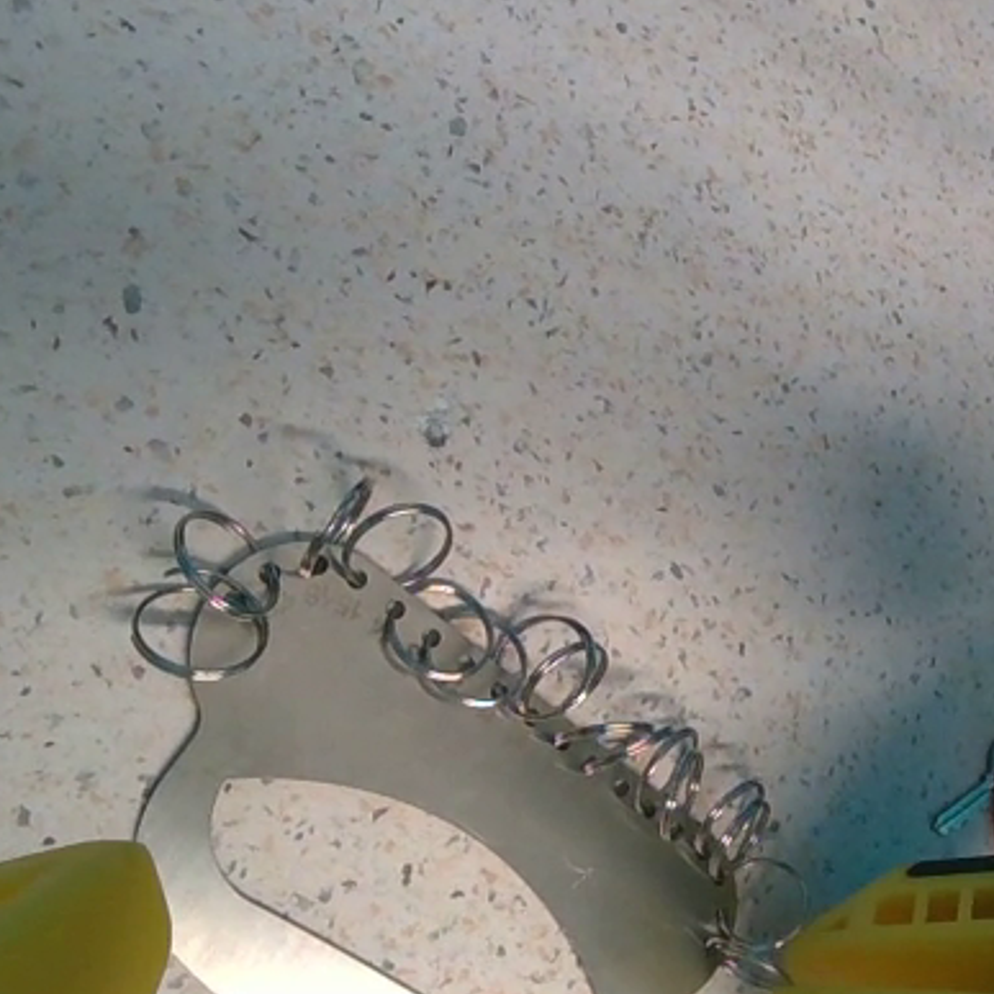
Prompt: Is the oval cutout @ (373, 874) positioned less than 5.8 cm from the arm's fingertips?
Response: Nope

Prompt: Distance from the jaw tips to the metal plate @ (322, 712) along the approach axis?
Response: Along the gripper's pointing direction, the metal plate @ (322, 712) lies ahead of the fingertips by 3.6 in.

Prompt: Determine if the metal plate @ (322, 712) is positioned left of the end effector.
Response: Yep

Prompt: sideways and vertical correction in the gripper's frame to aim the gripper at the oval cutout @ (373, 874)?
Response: To center the oval cutout @ (373, 874) on the tool axis, the gripper moves 2.2 in to the left and 3.2 in down.

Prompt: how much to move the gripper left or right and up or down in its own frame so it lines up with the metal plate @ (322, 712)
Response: To line the gripper up with the metal plate @ (322, 712) in its own frame, it should move 2.6 in to the left and 1.9 in down.

